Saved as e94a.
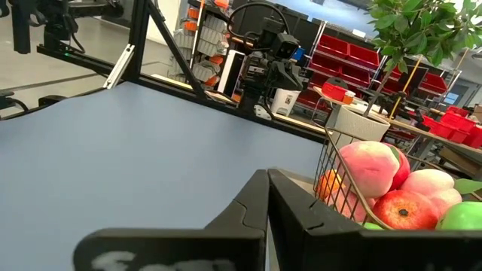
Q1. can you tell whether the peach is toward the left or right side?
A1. right

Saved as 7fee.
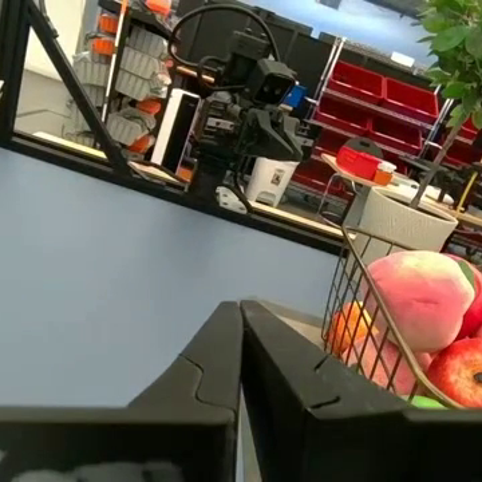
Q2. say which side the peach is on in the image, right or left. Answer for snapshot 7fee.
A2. right

